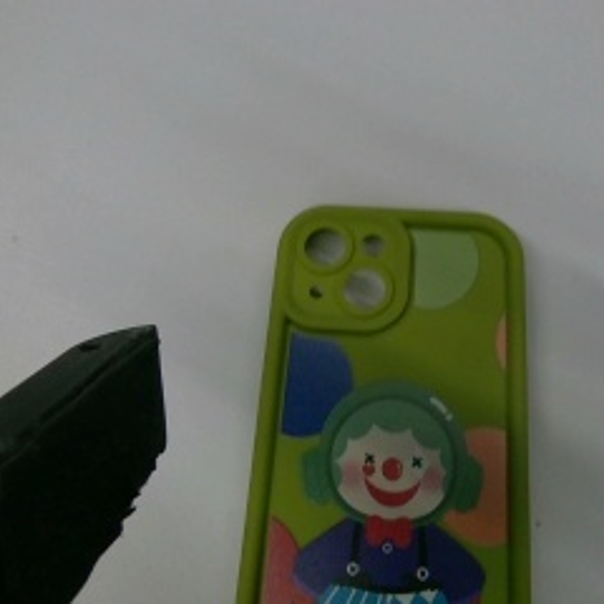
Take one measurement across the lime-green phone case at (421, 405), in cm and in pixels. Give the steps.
Actual size ~ 7.4 cm
Edge pixels: (260, 405), (524, 405)
Size in pixels = 524 - 260 = 264 px
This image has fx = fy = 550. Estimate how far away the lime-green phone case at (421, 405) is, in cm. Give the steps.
Depth = focal length * actual size / size in pixels = 550 * 7.4 / 264 = 15.4 cm
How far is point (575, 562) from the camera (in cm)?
14.6
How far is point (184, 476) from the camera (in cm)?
15.7
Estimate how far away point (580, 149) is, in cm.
18.3
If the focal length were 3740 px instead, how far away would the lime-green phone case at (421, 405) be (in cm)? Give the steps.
Depth = focal length * actual size / size in pixels = 3740 * 7.4 / 264 = 104.8 cm
